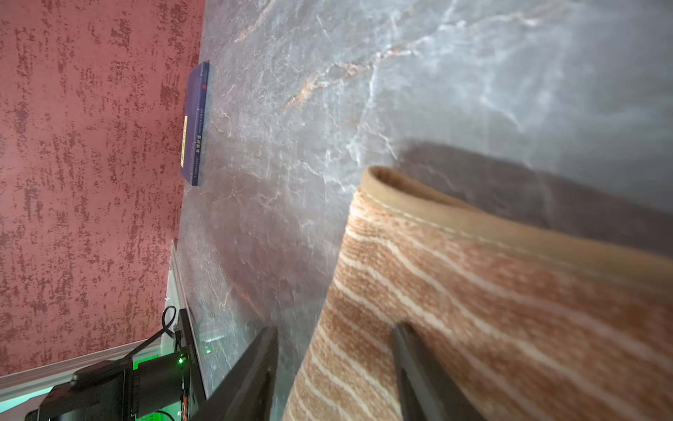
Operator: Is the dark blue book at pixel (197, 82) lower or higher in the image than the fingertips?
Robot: higher
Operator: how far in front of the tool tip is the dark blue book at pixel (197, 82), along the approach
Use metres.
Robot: 0.38 m
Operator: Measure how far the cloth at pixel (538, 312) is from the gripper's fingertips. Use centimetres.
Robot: 7 cm
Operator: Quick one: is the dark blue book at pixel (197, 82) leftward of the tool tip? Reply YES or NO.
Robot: YES
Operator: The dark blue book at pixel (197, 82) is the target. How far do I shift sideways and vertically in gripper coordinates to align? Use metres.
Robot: 0.23 m to the left, 0.09 m up
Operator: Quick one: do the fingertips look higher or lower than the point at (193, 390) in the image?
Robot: higher
